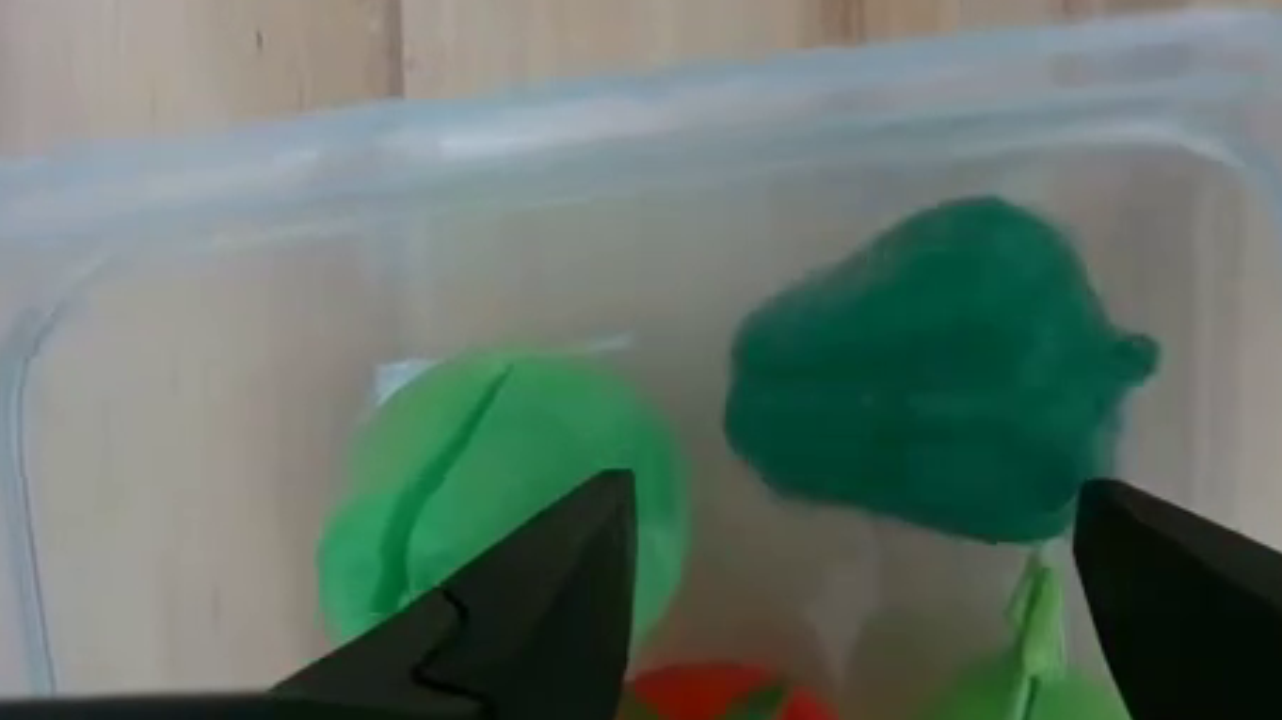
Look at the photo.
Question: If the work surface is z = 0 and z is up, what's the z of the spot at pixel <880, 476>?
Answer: around 0.037 metres

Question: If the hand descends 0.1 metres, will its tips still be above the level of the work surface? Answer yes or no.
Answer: no

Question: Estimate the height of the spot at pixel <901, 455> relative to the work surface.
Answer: around 0.040 metres

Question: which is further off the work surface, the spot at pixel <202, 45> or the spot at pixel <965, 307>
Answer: the spot at pixel <965, 307>

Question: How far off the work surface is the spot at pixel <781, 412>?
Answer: around 0.030 metres

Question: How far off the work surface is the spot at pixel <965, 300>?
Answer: around 0.039 metres

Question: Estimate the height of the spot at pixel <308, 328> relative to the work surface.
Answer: around 0.000 metres

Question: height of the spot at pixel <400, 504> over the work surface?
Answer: around 0.044 metres

